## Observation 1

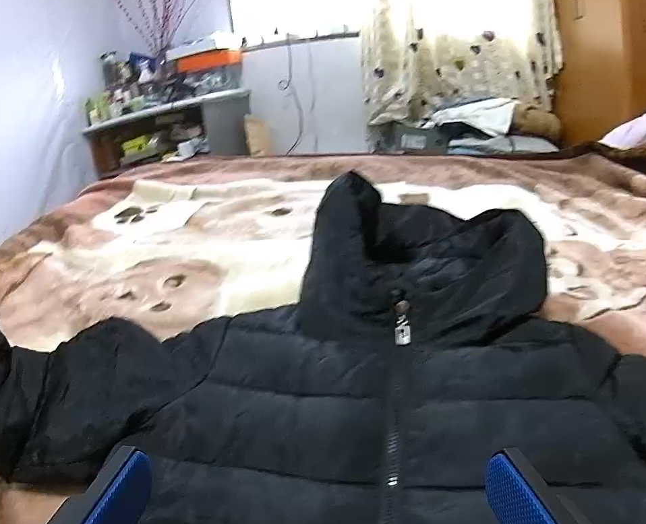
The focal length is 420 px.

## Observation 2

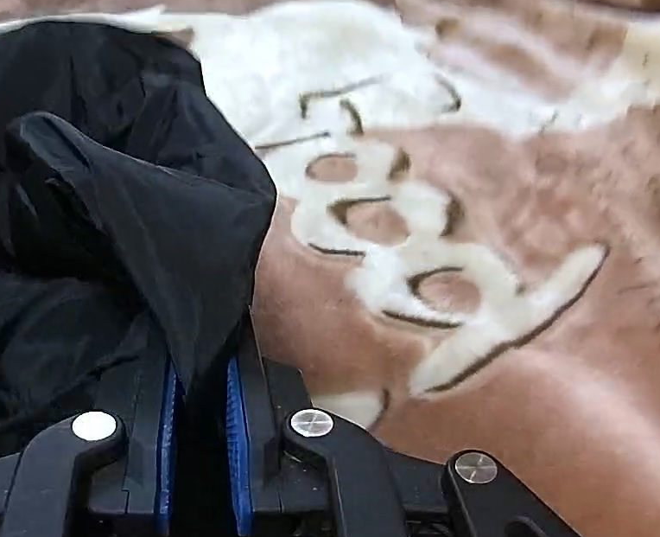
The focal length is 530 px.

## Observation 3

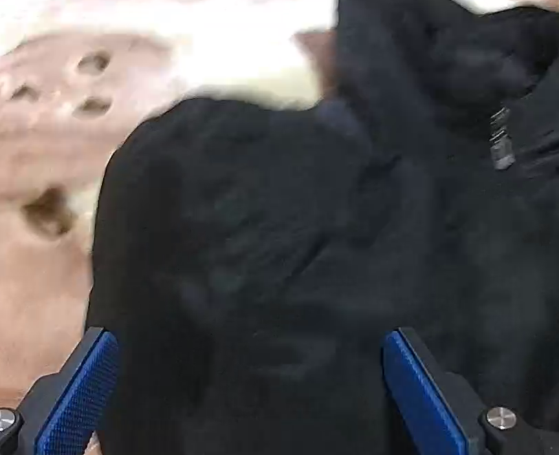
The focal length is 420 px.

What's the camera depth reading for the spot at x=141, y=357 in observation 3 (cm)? 17.1 cm
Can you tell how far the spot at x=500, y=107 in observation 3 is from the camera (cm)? 29.6 cm
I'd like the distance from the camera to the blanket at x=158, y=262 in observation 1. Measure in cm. 65.8 cm
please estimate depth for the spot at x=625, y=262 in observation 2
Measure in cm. 32.0 cm
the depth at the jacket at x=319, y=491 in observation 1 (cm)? 24.5 cm
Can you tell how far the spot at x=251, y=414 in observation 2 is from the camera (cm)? 8.7 cm
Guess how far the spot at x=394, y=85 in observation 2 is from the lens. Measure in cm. 46.7 cm
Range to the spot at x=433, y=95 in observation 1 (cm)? 171.5 cm
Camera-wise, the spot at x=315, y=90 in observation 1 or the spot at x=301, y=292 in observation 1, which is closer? the spot at x=301, y=292 in observation 1
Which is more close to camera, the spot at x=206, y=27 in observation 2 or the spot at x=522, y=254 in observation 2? the spot at x=522, y=254 in observation 2
